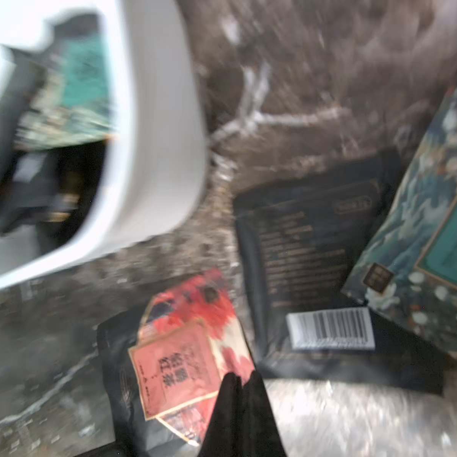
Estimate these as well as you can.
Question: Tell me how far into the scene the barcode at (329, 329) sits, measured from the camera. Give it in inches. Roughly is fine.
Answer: roughly 5 in

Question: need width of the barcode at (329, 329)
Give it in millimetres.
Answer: roughly 16 mm

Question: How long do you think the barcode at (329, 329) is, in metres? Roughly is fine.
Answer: roughly 0.04 m

